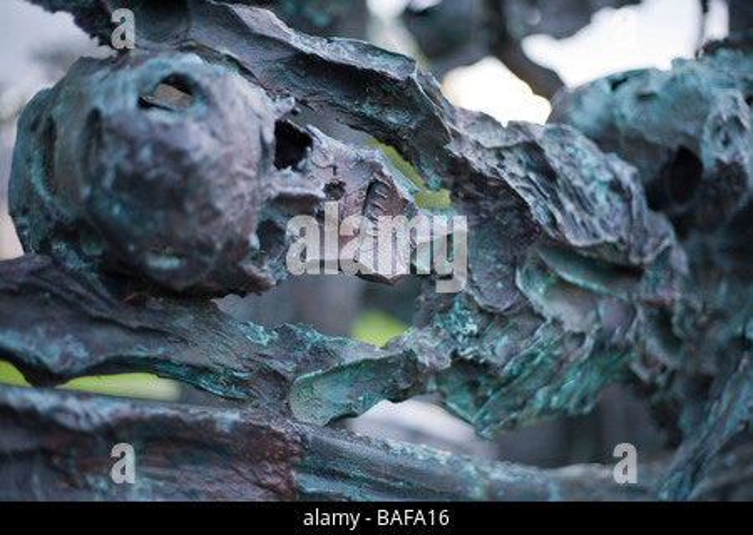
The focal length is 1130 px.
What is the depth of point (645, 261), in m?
1.124
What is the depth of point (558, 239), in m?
1.043
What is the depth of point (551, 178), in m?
1.049
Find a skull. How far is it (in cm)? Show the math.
Position in the image: (178, 174)
Edges: (14, 157), (409, 194)
Span in pixels = √((409 − 14)² + (194 − 157)²) = 397 px
True span ≈ 28.0 cm
Depth = focal length × true span ÷ span in pixels = 1130 × 28.0 ÷ 397 = 79.7 cm
